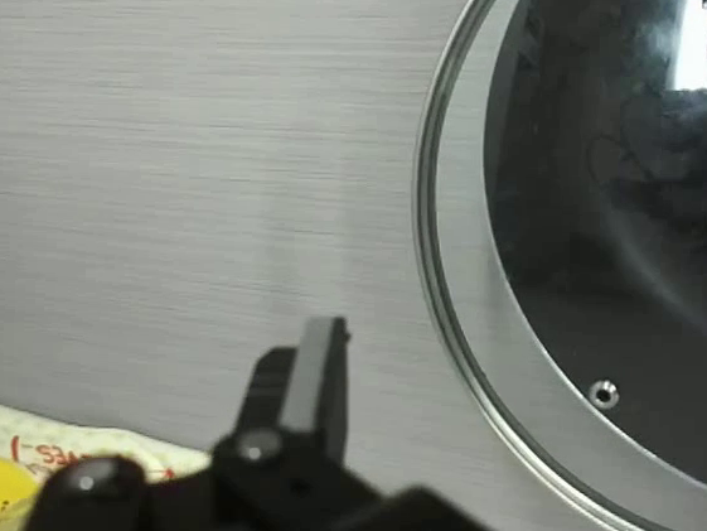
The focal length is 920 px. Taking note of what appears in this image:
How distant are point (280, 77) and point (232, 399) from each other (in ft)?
0.649

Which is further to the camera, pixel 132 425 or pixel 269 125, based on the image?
pixel 132 425

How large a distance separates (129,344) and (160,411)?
1.83 inches

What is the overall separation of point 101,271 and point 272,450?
0.485 m

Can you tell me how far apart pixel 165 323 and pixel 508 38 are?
32.7cm

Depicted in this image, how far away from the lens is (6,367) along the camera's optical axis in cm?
64.3

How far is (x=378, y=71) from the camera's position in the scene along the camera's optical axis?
17.86 inches

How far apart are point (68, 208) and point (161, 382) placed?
12.0 centimetres

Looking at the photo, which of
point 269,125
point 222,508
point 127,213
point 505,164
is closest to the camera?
point 222,508

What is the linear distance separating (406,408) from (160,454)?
0.176m

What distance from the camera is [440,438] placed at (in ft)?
1.650

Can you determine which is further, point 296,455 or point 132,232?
point 132,232

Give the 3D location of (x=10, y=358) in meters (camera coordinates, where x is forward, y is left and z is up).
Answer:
(0.638, 0.227, -0.062)

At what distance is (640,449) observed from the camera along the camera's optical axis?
32.7 cm

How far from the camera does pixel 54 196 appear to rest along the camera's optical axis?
1.893 ft

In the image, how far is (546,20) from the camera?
11.96 inches

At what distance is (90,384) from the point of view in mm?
612

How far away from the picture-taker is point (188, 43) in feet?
1.639

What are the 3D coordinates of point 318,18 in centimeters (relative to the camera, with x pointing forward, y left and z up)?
(46.0, 1.7, 12.3)

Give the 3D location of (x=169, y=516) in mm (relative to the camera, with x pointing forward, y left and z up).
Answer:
(112, 22, -30)

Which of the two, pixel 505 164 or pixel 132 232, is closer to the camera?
pixel 505 164

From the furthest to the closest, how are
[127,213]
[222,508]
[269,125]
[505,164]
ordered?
[127,213] → [269,125] → [505,164] → [222,508]

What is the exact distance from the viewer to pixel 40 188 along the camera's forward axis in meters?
0.580
